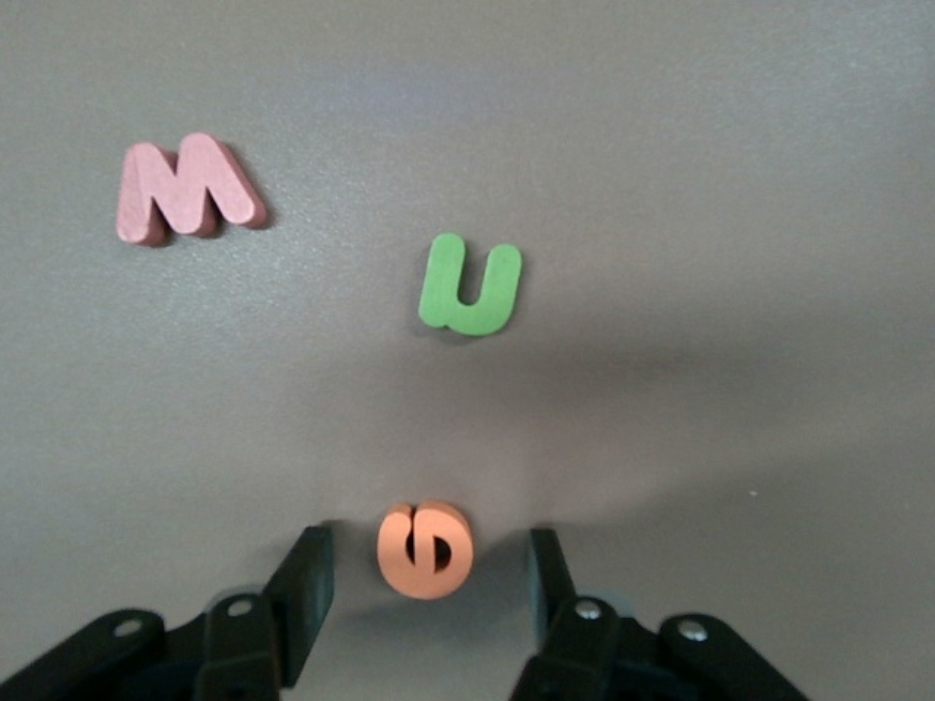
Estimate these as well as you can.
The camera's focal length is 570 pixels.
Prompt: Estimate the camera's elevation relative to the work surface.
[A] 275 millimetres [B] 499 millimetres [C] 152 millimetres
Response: [C]

